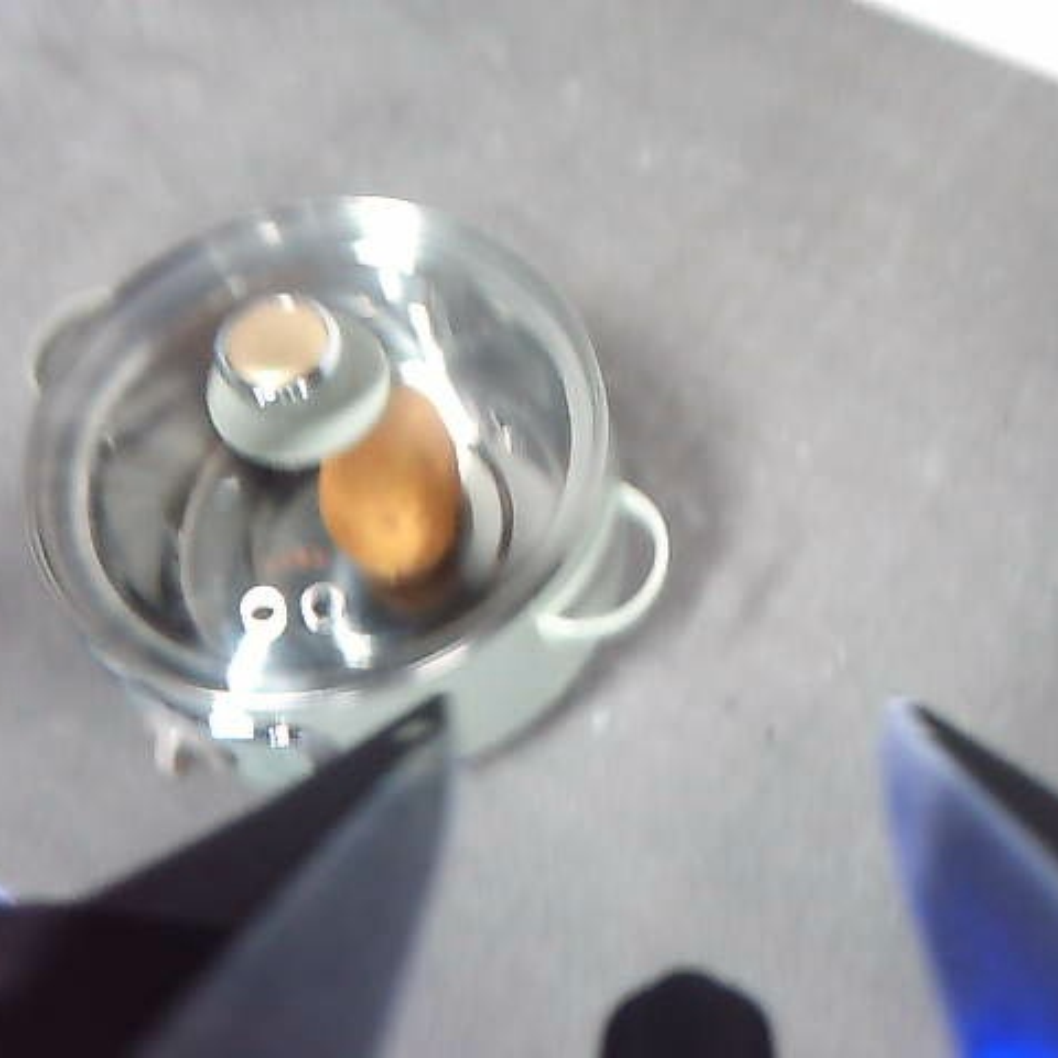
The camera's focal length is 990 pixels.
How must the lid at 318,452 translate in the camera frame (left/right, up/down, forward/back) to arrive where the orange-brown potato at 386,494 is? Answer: Right: 0.9 cm, down: 1.4 cm, forward: 6.1 cm.
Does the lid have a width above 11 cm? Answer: Yes.
